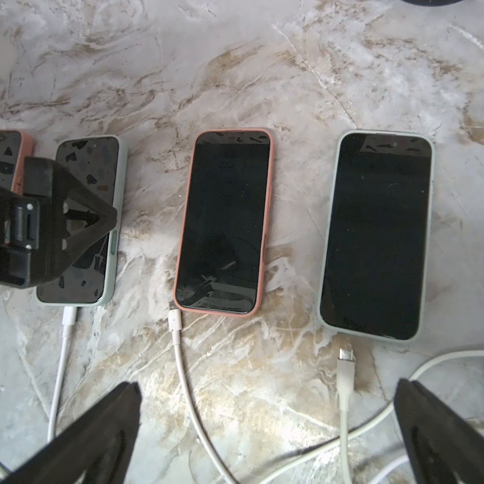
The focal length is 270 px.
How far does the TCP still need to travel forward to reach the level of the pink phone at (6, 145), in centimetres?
22.3
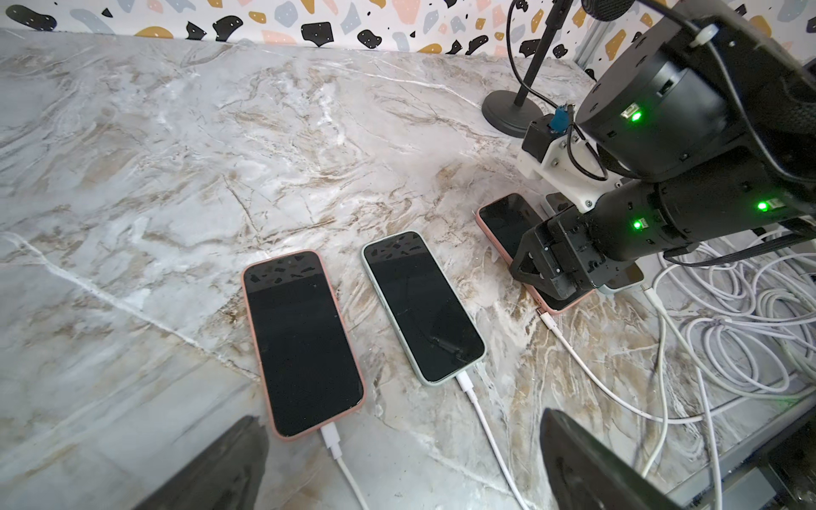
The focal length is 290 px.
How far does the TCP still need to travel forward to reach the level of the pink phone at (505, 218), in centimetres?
27.7
